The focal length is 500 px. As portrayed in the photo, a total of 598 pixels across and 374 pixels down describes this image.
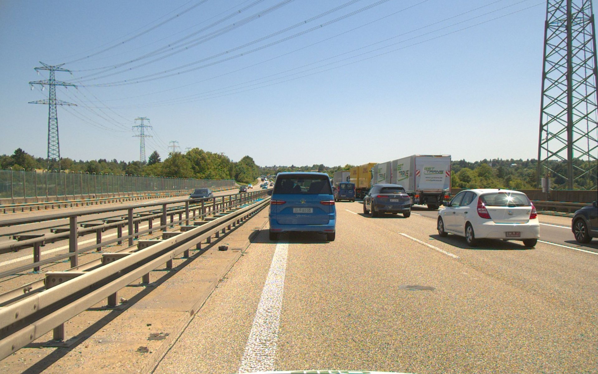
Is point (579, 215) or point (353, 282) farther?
point (579, 215)

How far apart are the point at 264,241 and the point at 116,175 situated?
5973 centimetres

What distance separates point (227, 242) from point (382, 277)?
5.42 meters

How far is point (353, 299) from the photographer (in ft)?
22.0

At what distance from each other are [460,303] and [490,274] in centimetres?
244

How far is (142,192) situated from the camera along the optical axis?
79.1 m

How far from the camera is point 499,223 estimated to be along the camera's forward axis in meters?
12.6

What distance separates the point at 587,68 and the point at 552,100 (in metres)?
7.11

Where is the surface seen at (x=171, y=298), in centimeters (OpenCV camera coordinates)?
(-170, 140, 648)

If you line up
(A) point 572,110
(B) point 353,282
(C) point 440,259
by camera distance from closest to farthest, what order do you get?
(B) point 353,282 → (C) point 440,259 → (A) point 572,110

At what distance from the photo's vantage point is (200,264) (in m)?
9.17

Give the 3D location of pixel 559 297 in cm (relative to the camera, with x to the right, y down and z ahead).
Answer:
(362, 153, 711)

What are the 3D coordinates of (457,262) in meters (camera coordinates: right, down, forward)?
(3.12, 1.52, 10.22)

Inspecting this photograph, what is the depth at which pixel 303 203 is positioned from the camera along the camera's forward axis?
44.1 ft

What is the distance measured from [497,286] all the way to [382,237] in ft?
25.0

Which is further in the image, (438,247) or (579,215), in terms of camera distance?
(579,215)

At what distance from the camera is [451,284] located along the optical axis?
796cm

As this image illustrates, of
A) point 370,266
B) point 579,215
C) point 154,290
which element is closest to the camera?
point 154,290

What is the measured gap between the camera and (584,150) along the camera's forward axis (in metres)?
72.6

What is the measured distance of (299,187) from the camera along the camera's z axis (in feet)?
44.4

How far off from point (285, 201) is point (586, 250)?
24.8ft

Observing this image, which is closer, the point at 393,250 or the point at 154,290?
the point at 154,290

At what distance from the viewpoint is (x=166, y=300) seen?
628cm
